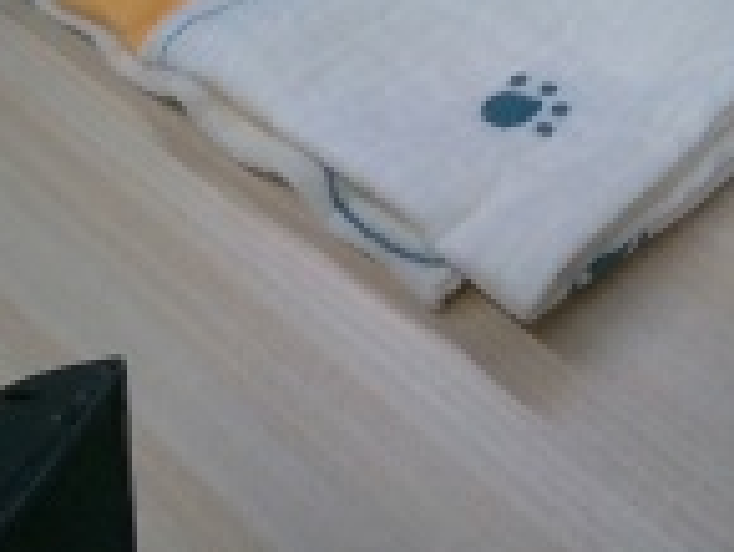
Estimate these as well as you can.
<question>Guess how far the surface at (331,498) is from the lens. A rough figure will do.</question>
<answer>16 centimeters.</answer>
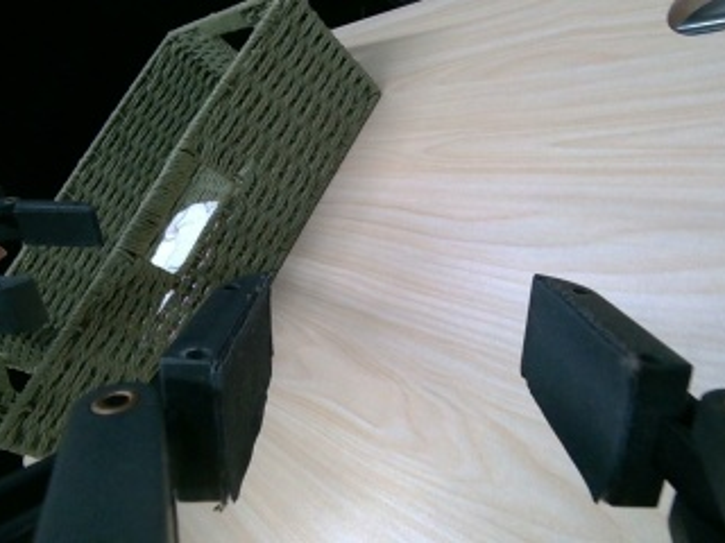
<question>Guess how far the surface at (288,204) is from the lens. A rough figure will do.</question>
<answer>40 centimeters.</answer>
